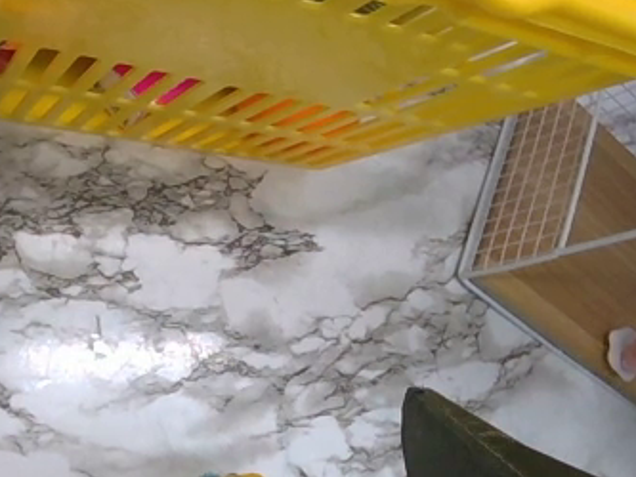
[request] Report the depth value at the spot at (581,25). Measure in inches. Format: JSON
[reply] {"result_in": 9.4}
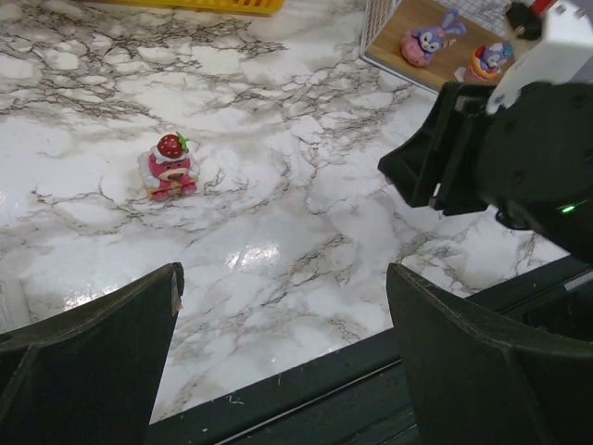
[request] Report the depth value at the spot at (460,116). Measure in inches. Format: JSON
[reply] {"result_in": 10.0}
